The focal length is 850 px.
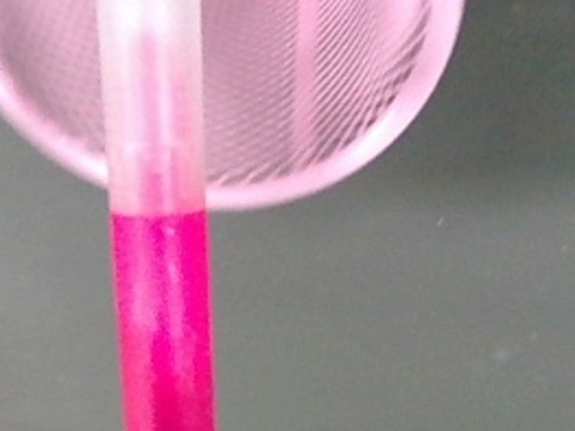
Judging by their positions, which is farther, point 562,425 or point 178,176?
point 562,425

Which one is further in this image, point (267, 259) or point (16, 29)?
point (267, 259)

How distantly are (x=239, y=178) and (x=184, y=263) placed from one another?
56 millimetres

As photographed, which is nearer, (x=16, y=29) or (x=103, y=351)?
(x=16, y=29)

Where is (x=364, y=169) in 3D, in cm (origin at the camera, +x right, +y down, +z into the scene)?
(2.6, -1.5, 30.1)

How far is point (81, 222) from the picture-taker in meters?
0.322

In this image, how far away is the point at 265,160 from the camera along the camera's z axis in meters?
0.184

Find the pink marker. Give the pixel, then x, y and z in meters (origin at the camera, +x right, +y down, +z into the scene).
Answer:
(162, 344), at (-0.019, 0.020, 0.129)

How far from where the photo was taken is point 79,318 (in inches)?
14.17

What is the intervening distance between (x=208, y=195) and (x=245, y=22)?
0.065 m

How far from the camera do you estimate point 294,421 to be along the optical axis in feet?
1.330

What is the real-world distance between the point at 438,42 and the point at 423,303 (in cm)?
20.0

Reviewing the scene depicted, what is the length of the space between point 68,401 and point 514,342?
210mm

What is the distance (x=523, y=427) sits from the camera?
401mm

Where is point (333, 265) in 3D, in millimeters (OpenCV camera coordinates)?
(18, 20, 333)

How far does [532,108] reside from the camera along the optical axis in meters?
0.283

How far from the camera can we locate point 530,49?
10.57 inches

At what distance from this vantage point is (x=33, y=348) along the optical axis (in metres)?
0.375
